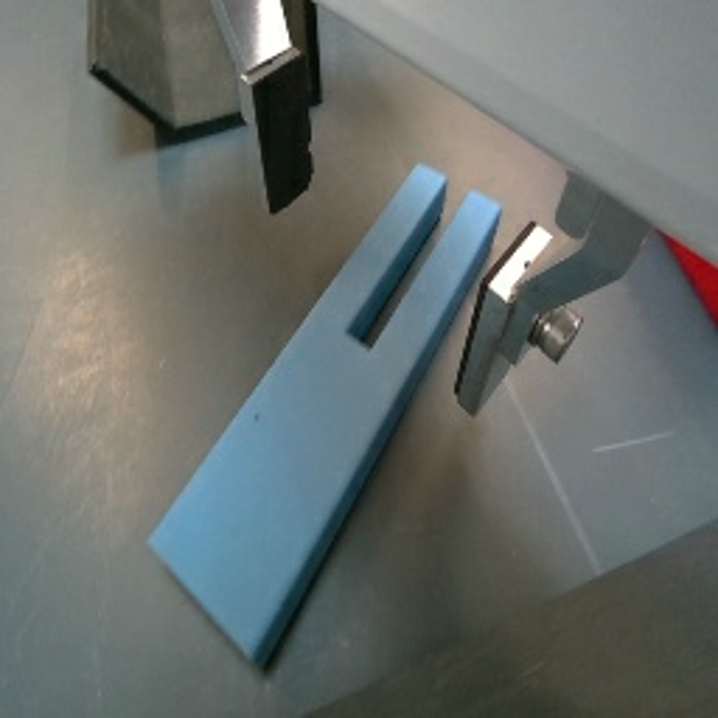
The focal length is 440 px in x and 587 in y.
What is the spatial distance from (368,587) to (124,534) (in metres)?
0.077

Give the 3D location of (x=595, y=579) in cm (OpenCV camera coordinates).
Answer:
(6.8, 4.6, 12.1)

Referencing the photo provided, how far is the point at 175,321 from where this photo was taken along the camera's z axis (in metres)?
0.173

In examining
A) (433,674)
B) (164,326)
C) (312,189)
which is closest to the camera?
(433,674)

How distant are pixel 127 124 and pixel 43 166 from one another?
0.144 feet

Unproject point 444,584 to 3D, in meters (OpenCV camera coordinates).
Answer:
(0.027, 0.049, 0.127)

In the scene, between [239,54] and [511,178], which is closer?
[239,54]

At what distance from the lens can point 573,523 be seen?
13.4 cm

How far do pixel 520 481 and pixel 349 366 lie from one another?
2.44 inches

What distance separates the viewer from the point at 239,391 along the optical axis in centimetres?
15.8

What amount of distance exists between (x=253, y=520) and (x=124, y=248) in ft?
0.405

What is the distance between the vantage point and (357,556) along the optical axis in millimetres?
131

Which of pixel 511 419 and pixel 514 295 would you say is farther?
pixel 511 419

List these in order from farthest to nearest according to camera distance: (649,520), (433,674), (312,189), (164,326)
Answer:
(312,189) > (164,326) > (649,520) > (433,674)

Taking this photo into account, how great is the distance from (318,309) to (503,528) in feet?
0.264

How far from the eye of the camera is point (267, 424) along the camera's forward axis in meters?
0.136

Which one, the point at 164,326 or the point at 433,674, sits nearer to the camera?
the point at 433,674

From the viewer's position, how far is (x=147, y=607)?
4.97 inches

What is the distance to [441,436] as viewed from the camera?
0.487 ft

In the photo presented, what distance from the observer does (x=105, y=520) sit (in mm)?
138

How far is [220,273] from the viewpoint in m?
0.184

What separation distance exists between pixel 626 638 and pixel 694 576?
0.028m

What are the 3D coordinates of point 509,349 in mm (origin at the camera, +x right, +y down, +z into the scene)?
(44, -2, 121)
